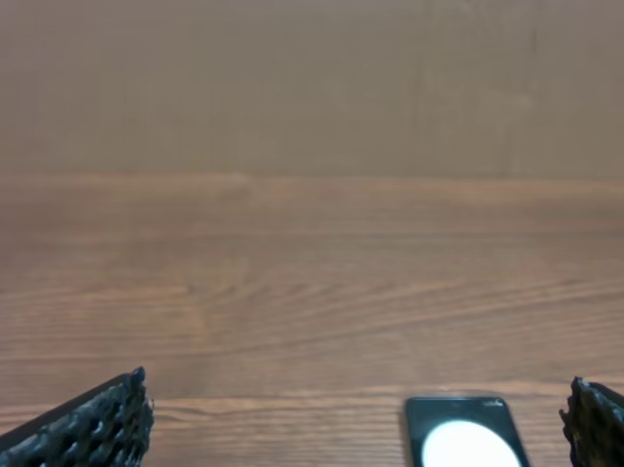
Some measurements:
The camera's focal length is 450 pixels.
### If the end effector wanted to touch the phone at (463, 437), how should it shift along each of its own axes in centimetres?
6.3 centimeters to the right, 15.7 centimeters down and 12.2 centimeters forward

